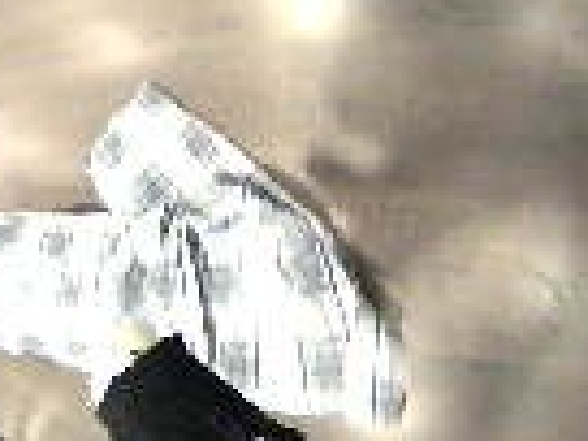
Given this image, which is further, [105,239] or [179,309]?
[105,239]

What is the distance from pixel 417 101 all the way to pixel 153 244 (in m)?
0.21

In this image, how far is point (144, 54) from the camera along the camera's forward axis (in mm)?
259

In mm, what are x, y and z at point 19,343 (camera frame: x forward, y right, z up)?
(273, -296, -157)

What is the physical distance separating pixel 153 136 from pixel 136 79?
0.223ft

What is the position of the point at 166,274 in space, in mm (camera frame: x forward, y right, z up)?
(203, -80, -37)

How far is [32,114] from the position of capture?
0.28m

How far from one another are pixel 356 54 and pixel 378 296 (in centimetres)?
17.4

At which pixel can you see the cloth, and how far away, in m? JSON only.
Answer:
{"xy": [209, 270], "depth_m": 0.228}

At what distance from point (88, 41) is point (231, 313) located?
306 millimetres

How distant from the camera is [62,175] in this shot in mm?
280

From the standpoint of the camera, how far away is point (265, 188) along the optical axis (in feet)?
0.80

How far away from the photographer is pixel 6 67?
0.28 meters

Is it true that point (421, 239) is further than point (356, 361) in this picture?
Yes

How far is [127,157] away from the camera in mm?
252

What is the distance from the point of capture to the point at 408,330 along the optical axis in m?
0.25

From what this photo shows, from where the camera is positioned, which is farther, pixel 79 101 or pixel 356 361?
pixel 79 101

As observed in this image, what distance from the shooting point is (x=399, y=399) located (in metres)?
0.21
